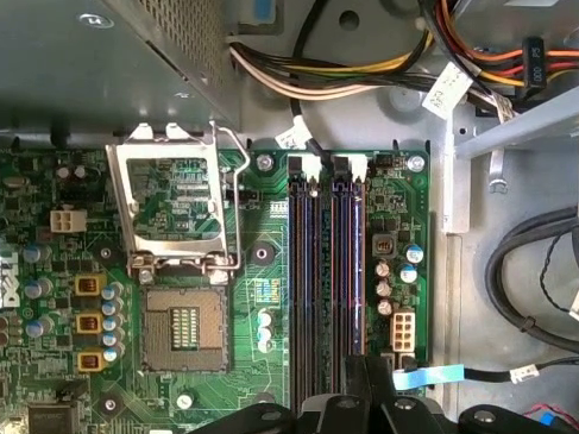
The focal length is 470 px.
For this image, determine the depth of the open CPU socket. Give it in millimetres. 226 millimetres.
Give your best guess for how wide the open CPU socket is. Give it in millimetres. 40 millimetres.
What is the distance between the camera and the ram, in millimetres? 216 millimetres.
